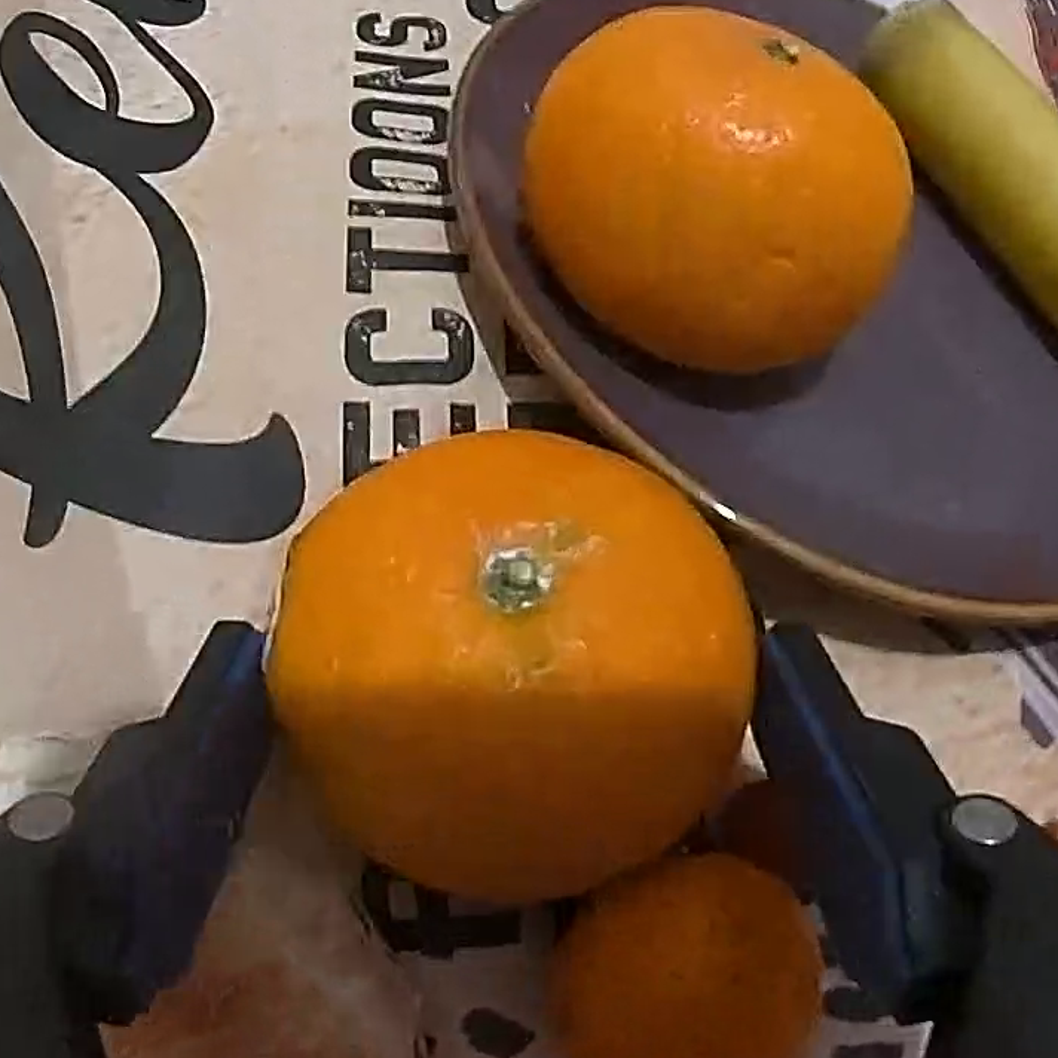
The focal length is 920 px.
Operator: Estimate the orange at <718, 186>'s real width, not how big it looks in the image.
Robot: roughly 6.4 cm
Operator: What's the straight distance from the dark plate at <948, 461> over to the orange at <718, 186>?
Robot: roughly 7.4 cm
